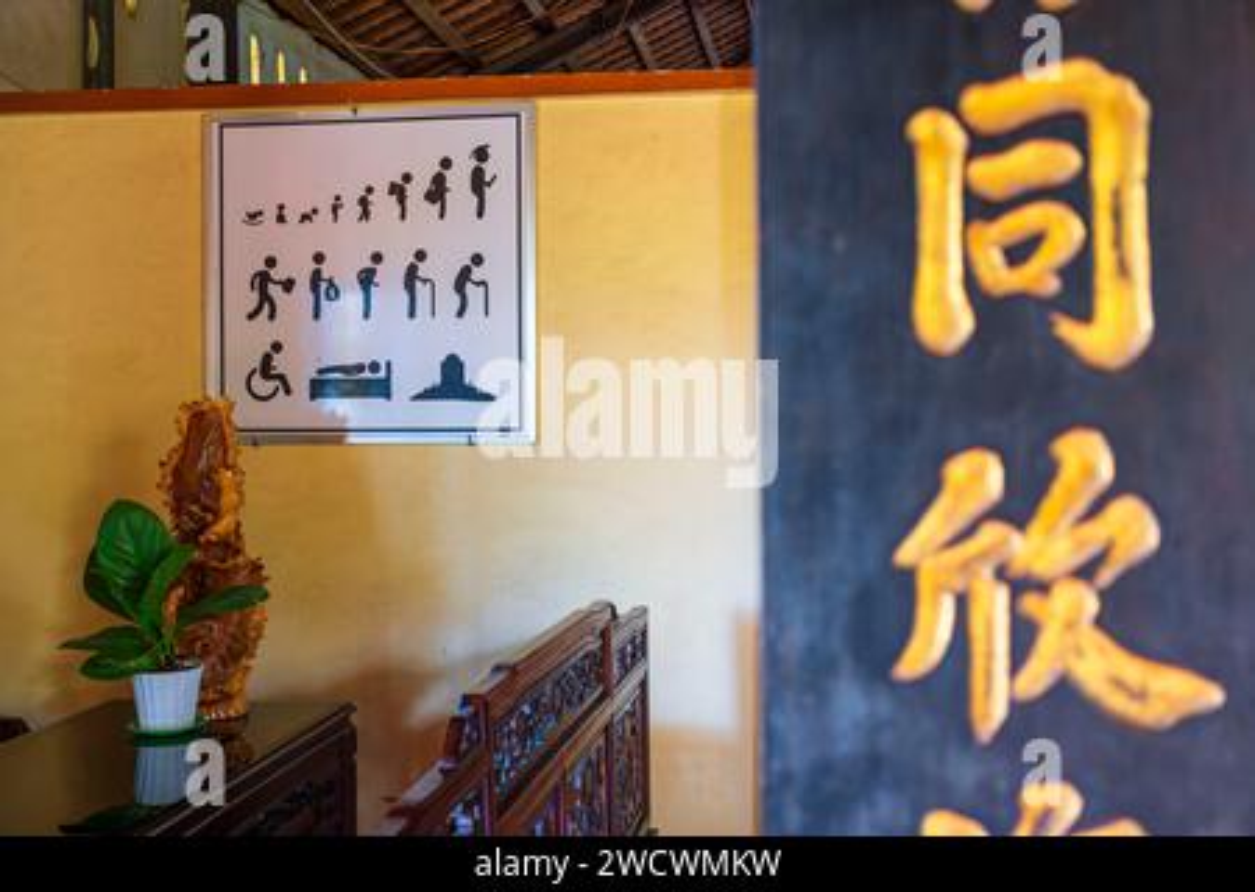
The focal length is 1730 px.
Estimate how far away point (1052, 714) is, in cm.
206.5
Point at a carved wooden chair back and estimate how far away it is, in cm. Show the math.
Pixel: (548, 740)
Edge pixels: (402, 834), (648, 648)
Apparent size = sqrt((648 - 402)^2 + (834 - 648)^2) = 308 px
Actual size: about 49.1 cm
Depth = focal length * actual size / apparent size = 1730 * 49.1 / 308 = 275.8 cm
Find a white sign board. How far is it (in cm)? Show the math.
Pixel: (375, 274)
Edge pixels: (280, 118), (472, 441)
Apparent size = sqrt((472 - 280)^2 + (441 - 118)^2) = 376 px
Actual size: about 78.9 cm
Depth = focal length * actual size / apparent size = 1730 * 78.9 / 376 = 363.0 cm
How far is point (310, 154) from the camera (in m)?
3.652
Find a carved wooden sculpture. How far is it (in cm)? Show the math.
Pixel: (218, 550)
Edge pixels: (199, 400), (230, 717)
Apparent size = sqrt((230 - 199)^2 + (717 - 400)^2) = 319 px
Actual size: about 58.4 cm
Depth = focal length * actual size / apparent size = 1730 * 58.4 / 319 = 316.7 cm
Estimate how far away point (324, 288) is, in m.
3.638
